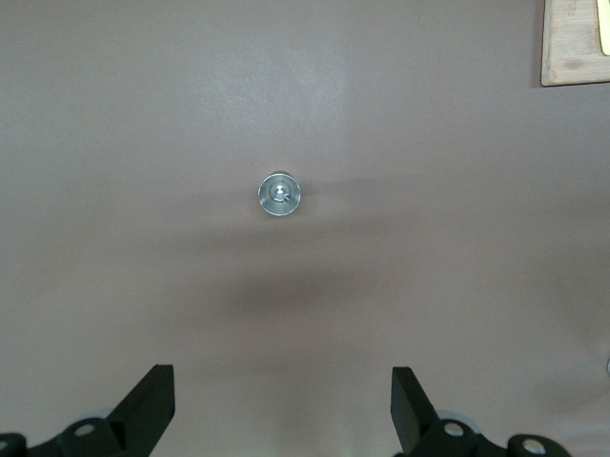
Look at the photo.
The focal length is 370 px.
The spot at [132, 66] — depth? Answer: Looks like 480 millimeters.
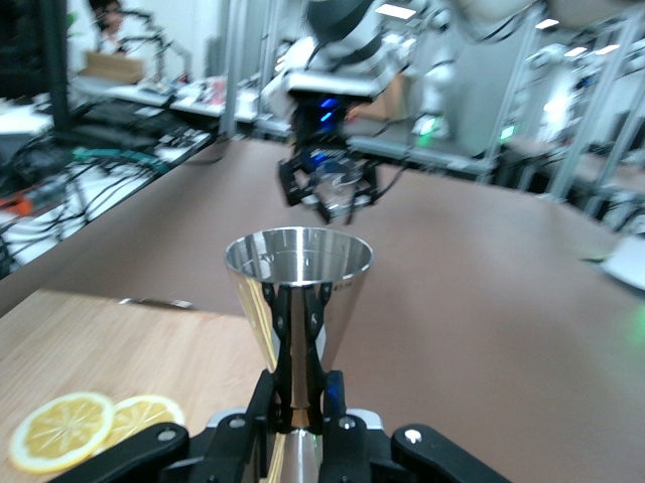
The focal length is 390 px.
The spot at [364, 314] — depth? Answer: Looks like 492 millimeters.
